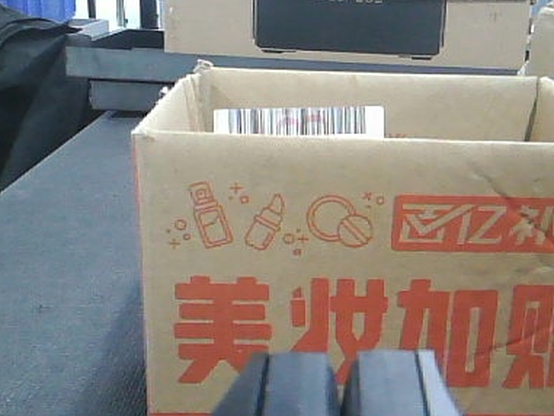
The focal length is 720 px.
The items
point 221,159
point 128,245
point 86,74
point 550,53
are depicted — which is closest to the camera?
point 221,159

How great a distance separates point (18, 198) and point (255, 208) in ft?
1.435

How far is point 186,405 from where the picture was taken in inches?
11.87

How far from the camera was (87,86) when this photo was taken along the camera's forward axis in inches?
38.57

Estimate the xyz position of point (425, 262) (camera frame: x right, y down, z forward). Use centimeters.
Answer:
(5.7, 2.1, 27.4)

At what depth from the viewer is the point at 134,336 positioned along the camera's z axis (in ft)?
1.402

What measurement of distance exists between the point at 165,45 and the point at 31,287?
0.576 m

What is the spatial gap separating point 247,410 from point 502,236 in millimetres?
203

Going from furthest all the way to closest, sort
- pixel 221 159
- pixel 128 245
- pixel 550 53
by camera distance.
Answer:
pixel 128 245, pixel 550 53, pixel 221 159

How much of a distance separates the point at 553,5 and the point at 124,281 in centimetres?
32.8

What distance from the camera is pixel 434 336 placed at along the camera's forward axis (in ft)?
0.940

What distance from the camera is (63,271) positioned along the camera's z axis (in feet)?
1.658

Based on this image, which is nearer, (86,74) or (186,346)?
(186,346)

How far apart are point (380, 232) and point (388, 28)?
2.170ft

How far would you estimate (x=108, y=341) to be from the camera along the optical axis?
42.0cm

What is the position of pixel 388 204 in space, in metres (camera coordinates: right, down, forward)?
(0.042, -0.001, 0.267)

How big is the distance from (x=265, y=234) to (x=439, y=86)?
0.186 metres

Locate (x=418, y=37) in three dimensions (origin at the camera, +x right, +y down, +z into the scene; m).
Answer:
(0.176, -0.214, 0.883)

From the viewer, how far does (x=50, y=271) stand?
50.5cm

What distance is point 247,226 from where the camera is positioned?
0.895 ft

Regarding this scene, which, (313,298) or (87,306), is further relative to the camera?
(87,306)

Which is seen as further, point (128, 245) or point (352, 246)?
point (128, 245)

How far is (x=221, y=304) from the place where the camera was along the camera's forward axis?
281 mm
